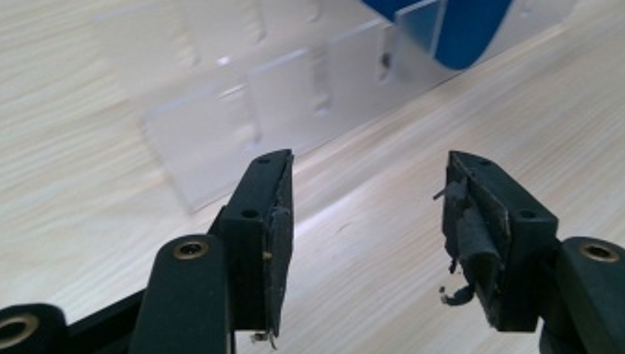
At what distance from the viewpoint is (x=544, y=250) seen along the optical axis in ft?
0.24

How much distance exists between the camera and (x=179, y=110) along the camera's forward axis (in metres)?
0.15

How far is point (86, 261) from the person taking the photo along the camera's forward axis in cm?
18.4

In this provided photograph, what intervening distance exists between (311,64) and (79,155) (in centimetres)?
13.8

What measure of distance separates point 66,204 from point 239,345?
0.11 m

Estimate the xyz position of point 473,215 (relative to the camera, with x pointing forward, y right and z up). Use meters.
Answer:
(0.087, 0.036, -0.008)

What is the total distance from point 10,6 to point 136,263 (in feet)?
0.78

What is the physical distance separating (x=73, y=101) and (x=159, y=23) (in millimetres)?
87

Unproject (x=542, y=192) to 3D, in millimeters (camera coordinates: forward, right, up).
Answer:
(200, 118, -8)

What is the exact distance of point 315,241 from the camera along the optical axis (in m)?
0.19

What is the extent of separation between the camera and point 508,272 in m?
0.07

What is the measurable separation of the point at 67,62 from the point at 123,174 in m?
0.10

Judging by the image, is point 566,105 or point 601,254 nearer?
point 601,254

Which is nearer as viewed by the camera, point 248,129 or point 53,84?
point 248,129

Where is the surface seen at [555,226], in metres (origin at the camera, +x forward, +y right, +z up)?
(0.070, 0.044, -0.009)

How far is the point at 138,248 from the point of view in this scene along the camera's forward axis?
0.19m

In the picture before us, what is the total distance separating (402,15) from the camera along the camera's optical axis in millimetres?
175

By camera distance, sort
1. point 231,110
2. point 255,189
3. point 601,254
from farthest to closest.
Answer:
point 231,110, point 255,189, point 601,254

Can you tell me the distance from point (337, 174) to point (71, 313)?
131mm

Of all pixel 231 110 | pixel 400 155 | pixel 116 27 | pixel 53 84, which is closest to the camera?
pixel 231 110

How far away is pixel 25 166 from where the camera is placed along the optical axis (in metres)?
0.21

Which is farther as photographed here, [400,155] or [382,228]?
[400,155]

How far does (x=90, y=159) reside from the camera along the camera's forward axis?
0.22 m
